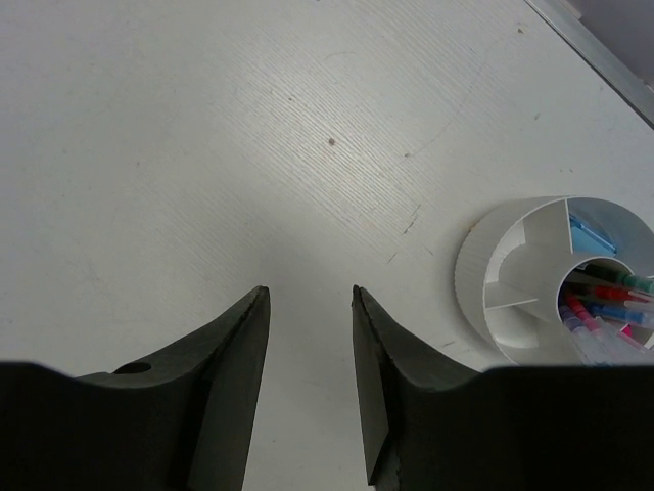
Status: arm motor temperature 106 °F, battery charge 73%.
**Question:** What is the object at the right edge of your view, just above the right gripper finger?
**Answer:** It is a round white organizer with divided compartments.

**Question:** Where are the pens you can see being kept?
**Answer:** The pens are in the round white container.

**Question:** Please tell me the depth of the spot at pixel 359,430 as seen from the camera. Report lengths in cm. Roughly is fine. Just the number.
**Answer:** 42

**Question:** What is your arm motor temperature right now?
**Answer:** 106 °F

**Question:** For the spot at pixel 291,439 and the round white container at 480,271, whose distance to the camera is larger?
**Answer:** spot at pixel 291,439

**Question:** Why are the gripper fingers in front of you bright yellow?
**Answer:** They aren't yellow; they're black.

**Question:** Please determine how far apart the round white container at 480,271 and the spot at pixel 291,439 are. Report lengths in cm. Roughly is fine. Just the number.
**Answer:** 26

